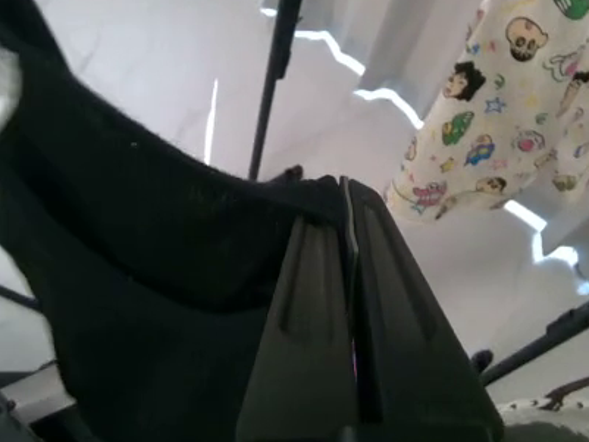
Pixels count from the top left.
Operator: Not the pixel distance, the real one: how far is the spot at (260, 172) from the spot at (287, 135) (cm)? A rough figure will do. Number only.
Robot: 18
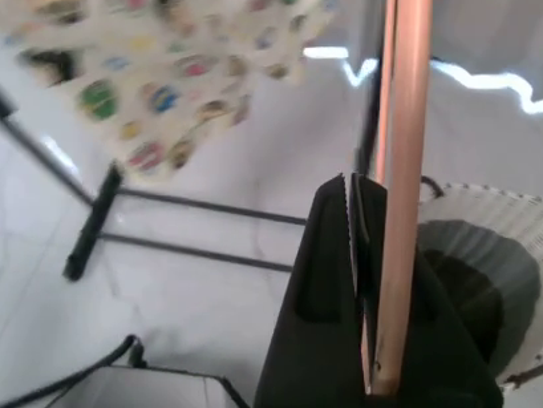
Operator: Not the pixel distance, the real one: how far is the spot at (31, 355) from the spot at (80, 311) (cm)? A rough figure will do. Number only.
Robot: 15
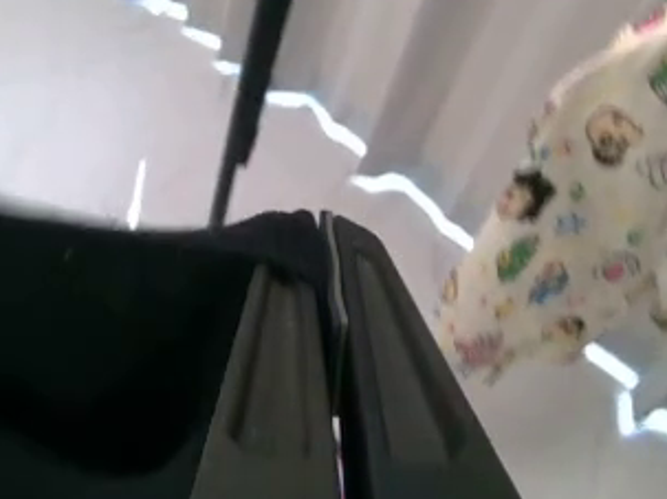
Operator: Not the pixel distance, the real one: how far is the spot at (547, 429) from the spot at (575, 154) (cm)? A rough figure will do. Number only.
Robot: 96
